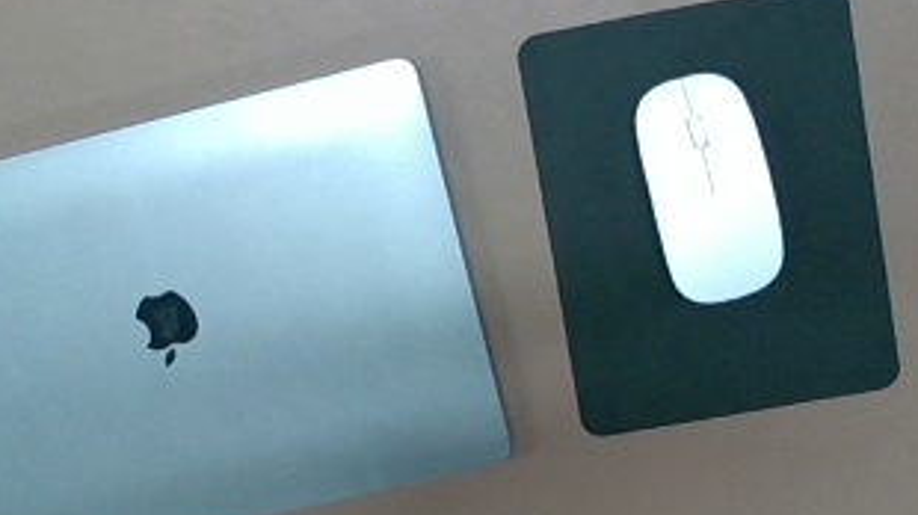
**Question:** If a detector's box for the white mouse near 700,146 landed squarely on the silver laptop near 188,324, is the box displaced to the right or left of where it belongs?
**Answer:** Left

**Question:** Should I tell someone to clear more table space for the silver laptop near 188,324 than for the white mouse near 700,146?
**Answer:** Yes

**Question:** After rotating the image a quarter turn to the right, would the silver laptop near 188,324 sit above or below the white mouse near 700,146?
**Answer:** Above

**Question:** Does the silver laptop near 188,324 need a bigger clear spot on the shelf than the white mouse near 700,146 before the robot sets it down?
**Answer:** Yes

